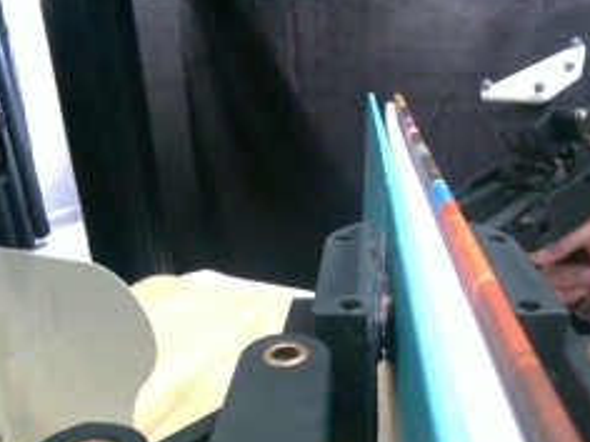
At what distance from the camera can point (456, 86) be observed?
1.194 meters

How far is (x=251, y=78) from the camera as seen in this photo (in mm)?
1459

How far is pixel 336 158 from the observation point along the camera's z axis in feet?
4.585

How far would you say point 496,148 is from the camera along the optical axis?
3.877 feet

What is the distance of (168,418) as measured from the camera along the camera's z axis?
1.445ft

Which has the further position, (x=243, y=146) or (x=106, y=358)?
(x=243, y=146)

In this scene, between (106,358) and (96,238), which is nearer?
(106,358)

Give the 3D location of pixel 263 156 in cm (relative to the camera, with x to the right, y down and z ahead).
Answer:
(-7.9, -17.4, 150.5)

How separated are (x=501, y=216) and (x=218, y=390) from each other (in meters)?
0.290

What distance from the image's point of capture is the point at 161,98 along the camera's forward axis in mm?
1566

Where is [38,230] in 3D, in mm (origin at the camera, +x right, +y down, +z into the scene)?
(-1075, 48, 2459)

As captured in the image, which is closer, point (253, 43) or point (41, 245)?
point (253, 43)

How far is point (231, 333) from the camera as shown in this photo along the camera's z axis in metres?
0.560

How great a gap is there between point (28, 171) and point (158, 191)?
1049mm

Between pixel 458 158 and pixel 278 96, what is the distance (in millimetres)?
494

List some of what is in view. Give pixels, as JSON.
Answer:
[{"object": "book", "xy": [423, 328]}]

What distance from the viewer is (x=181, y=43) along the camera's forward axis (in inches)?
60.68

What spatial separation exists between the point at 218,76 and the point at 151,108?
0.696 feet
